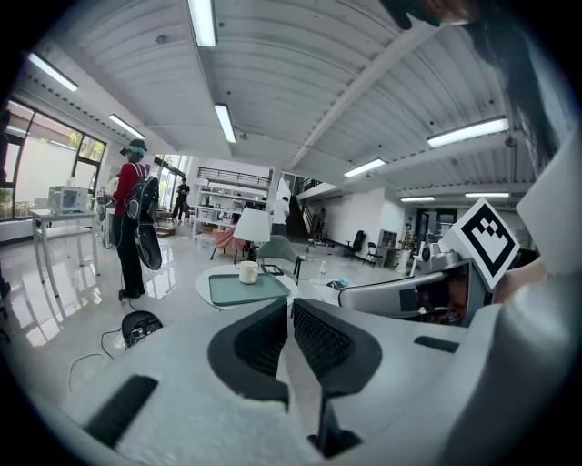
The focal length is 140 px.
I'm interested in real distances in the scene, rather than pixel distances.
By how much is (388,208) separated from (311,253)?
10.711ft

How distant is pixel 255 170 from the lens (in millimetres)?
4485

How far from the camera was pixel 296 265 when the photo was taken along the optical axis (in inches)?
58.09

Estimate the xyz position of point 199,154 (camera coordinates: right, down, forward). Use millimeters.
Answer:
(-2779, -2371, 3390)

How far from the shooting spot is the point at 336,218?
5.855 m

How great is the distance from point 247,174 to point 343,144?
3200 millimetres

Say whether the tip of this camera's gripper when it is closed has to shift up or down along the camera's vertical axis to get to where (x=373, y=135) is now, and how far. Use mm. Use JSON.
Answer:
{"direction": "up", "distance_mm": 1895}

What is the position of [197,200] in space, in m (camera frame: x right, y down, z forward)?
(-2.537, -0.859, 3.270)

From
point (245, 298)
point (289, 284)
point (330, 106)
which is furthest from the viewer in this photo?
point (330, 106)

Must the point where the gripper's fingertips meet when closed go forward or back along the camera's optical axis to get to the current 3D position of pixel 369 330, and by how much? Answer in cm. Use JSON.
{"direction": "back", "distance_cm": 5.5}

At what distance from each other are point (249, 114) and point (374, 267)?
5.271 m

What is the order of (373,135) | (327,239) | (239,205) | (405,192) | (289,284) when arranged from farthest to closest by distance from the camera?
(327,239) → (405,192) → (239,205) → (373,135) → (289,284)

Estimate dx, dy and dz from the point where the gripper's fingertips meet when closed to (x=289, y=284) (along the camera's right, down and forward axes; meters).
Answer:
(-0.017, 0.223, 0.592)

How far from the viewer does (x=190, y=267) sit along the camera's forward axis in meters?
1.989

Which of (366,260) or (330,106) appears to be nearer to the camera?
(330,106)

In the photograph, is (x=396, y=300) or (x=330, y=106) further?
(x=330, y=106)

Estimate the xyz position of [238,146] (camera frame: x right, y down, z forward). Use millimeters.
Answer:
(-1455, -2393, 3313)

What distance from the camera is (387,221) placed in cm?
437.1

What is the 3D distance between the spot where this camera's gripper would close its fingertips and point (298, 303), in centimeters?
0.9

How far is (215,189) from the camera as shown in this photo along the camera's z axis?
345.9 centimetres

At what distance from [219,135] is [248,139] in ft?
2.392

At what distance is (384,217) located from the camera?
169.87 inches

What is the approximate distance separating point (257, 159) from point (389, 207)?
481.5cm

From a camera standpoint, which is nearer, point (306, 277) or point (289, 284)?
point (289, 284)

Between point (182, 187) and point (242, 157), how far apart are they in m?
2.238

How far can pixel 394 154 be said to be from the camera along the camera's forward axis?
2.397 meters

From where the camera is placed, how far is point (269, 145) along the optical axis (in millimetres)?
3172
